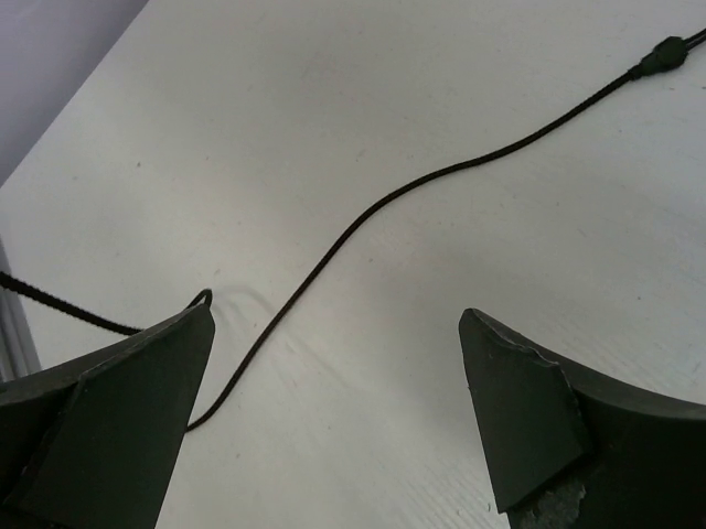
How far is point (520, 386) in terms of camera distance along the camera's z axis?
98 mm

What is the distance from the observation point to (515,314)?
0.783 feet

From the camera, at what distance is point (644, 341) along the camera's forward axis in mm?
207

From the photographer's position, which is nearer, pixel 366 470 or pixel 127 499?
pixel 127 499

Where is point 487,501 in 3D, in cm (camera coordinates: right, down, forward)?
(6.7, 11.6, 21.5)

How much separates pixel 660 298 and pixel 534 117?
13.2cm

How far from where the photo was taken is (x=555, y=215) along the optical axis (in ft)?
0.809

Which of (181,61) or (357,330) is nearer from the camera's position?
(357,330)

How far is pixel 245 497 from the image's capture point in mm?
275

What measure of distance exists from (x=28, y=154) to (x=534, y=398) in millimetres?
742

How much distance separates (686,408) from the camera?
0.226 ft

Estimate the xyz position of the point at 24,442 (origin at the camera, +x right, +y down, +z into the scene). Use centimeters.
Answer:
(-5.0, 2.6, 6.5)

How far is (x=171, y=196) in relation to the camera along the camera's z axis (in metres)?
0.417

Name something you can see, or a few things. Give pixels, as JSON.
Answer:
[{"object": "cord", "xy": [360, 220]}]

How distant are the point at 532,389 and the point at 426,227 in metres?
0.198

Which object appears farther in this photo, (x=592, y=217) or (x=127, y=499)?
(x=592, y=217)

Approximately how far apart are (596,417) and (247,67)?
453mm

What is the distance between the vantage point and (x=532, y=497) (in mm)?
91
